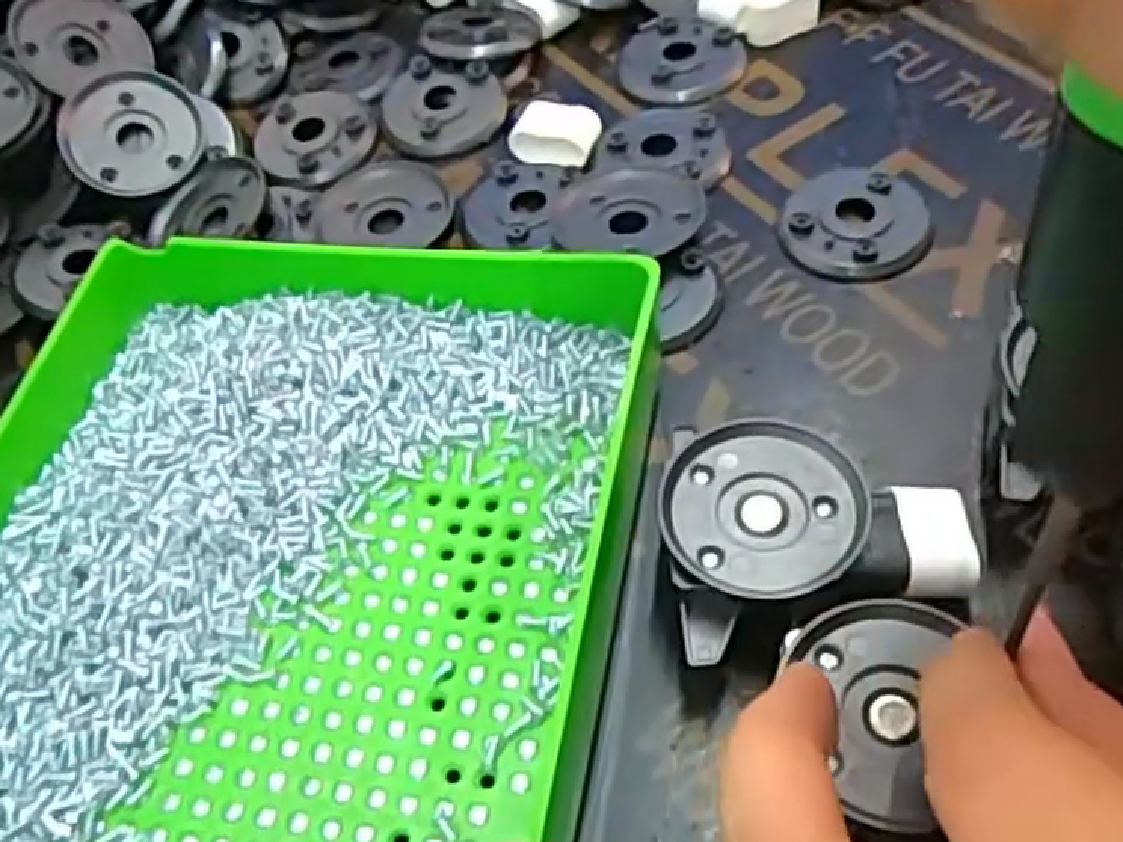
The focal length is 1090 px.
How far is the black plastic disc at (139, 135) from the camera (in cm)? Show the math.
Opposite edges: (56, 134), (204, 134)
Real size ≈ 4.7 cm
Size in the image = 204 − 56 = 148 px
Distance from the camera = focal length × real size ÷ size in the image = 1090 × 4.7 ÷ 148 = 34.6 cm
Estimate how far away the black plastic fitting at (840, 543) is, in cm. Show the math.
Opposite edges: (664, 542), (976, 542)
Real size ≈ 6.8 cm
Size in the image = 976 − 664 = 312 px
Distance from the camera = focal length × real size ÷ size in the image = 1090 × 6.8 ÷ 312 = 23.8 cm
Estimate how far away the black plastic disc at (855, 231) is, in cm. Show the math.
Opposite edges: (777, 226), (932, 226)
Real size ≈ 4.4 cm
Size in the image = 932 − 777 = 155 px
Distance from the camera = focal length × real size ÷ size in the image = 1090 × 4.4 ÷ 155 = 30.9 cm
